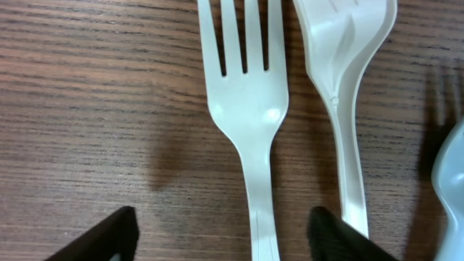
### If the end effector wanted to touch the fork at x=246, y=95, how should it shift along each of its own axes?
right 0.008 m, up 0.040 m and forward 0.015 m

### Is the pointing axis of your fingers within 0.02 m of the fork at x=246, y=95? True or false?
false

